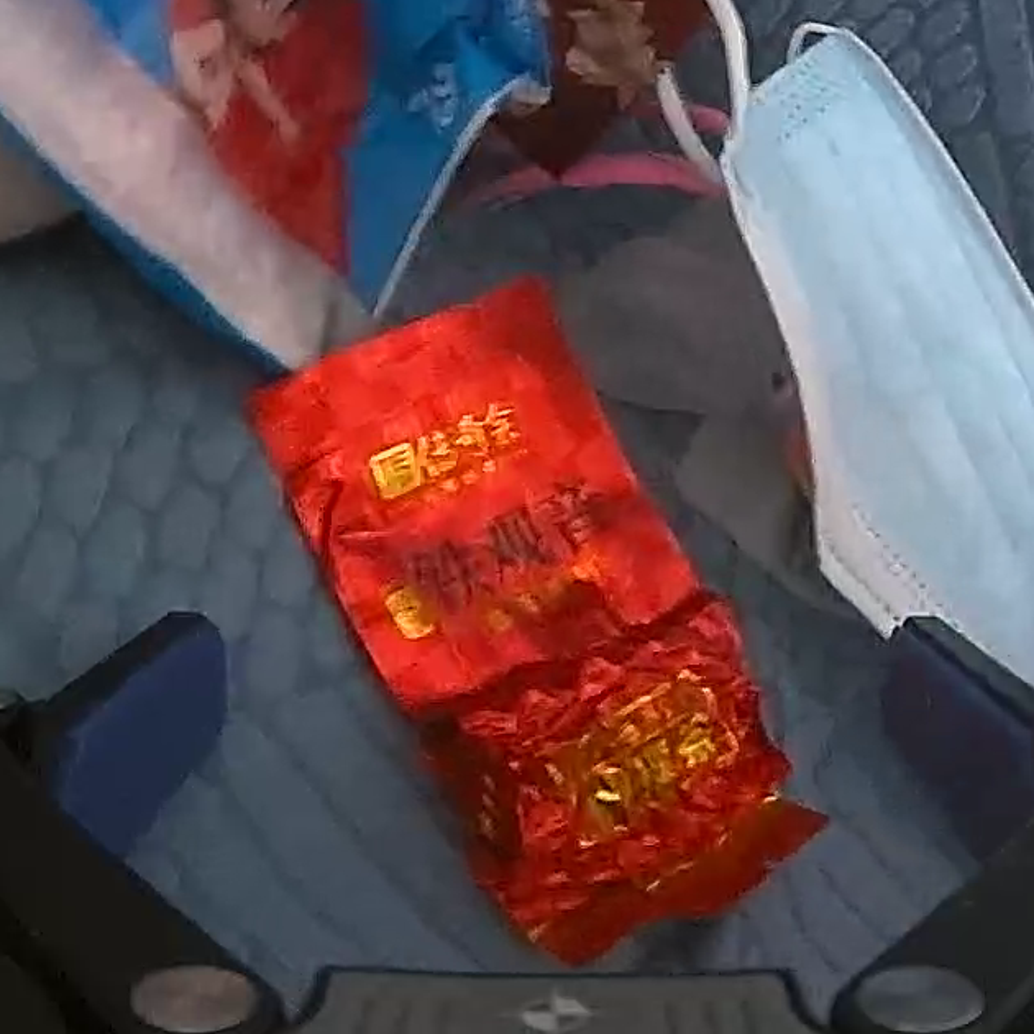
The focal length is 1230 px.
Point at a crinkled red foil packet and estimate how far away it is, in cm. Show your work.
Position in the image: (521, 594)
Edges: (394, 330), (690, 916)
Size in the image = √((690 - 394)² + (916 - 330)²) = 657 px
Physical size ≈ 10.1 cm
Distance = focal length × physical size / size in the image = 1230 × 10.1 / 657 = 18.9 cm
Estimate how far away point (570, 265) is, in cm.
22.9
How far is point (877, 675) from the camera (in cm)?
22.9
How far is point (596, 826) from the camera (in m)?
0.166
